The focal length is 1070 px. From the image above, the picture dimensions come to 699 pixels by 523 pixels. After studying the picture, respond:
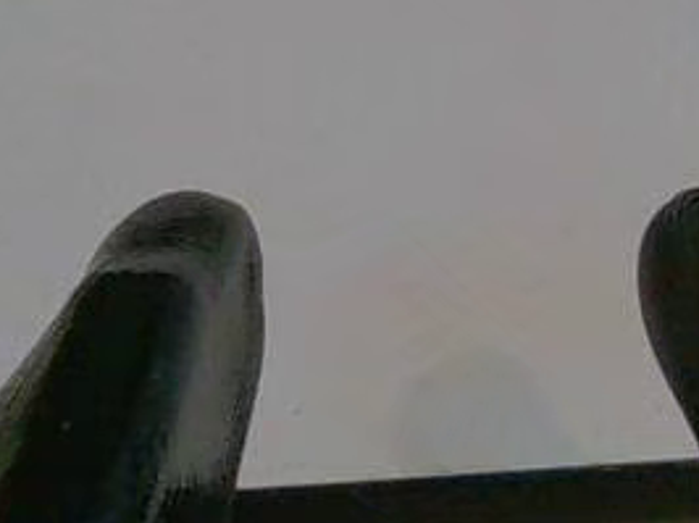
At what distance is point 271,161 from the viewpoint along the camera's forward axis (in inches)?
7.51

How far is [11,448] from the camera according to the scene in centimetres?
6.6

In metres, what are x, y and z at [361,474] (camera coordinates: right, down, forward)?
(0.002, 0.029, 0.151)

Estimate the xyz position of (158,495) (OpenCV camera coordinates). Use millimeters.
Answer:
(-11, 14, 65)

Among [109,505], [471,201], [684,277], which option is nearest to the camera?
[109,505]

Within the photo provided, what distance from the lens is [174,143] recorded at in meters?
0.194

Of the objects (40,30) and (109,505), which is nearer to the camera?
(109,505)

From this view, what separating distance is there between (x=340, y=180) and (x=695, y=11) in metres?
0.088

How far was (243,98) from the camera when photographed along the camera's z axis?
20.1 centimetres

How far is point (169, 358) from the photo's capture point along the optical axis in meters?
0.072

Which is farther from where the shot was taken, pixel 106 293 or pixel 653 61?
pixel 653 61

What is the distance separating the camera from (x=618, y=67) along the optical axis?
20.5 centimetres

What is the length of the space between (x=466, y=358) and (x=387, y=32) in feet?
0.269

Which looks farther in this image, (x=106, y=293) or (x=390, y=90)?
(x=390, y=90)

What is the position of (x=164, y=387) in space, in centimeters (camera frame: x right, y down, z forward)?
(-1.2, 0.8, 7.0)

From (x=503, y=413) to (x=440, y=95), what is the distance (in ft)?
0.235

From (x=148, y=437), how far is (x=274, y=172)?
0.125 m

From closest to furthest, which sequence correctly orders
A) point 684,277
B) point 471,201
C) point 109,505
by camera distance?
point 109,505 → point 684,277 → point 471,201

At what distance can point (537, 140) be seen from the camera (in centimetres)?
19.2

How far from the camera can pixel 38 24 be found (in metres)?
0.216

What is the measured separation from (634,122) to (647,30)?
0.095ft

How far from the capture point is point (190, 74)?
0.676 ft
